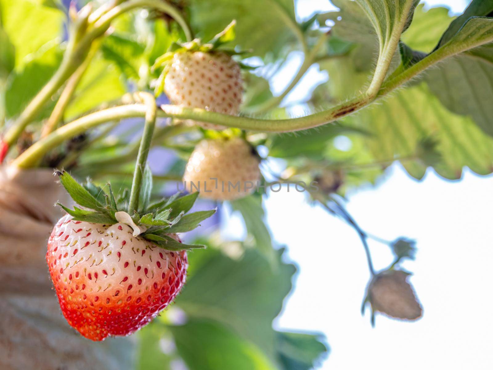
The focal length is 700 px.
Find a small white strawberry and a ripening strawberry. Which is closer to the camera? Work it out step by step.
Small white strawberry: at (202, 76), depth ≈ 19.0 cm
Ripening strawberry: at (117, 260), depth ≈ 15.8 cm
Comparison: 15.8 < 19.0
Answer: ripening strawberry
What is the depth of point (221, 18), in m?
0.254
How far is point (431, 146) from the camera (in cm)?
25.7
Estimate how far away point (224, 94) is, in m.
0.195
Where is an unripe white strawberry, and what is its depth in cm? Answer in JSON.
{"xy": [223, 169], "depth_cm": 22.1}
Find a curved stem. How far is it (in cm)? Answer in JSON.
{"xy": [267, 123], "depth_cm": 16.2}
